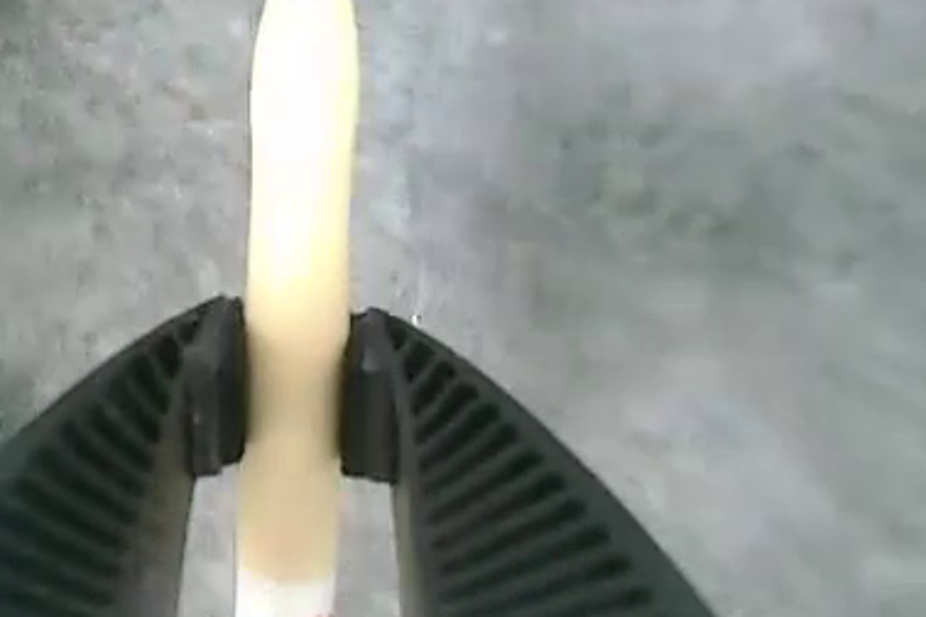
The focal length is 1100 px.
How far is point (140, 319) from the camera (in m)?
0.18
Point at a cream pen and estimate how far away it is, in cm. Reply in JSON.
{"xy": [302, 123], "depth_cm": 12.2}
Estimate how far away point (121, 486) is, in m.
0.10
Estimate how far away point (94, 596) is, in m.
0.09
